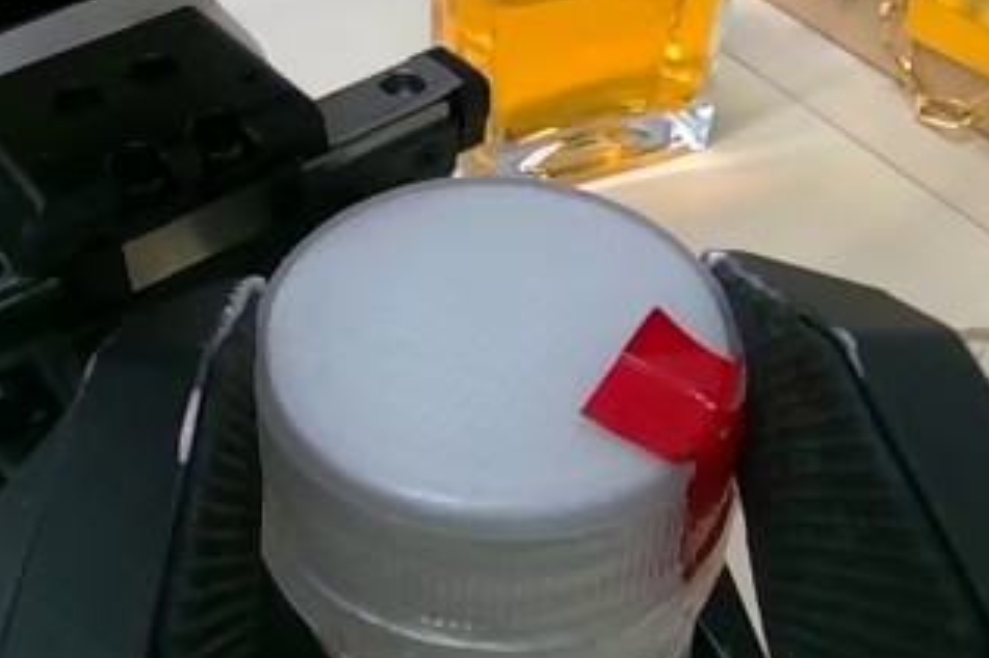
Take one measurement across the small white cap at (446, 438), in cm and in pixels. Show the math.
Real size ~ 2.7 cm
Opposite edges: (259, 426), (642, 451)
Apparent size = sqrt((642 - 259)**2 + (451 - 426)**2) = 384 px
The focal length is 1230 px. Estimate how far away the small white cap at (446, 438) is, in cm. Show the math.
Depth = focal length * real size / apparent size = 1230 * 2.7 / 384 = 8.6 cm
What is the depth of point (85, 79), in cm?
14.3
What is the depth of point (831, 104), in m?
0.46
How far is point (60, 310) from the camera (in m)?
0.13
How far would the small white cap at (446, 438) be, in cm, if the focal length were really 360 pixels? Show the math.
Depth = focal length * real size / apparent size = 360 * 2.7 / 384 = 2.5 cm
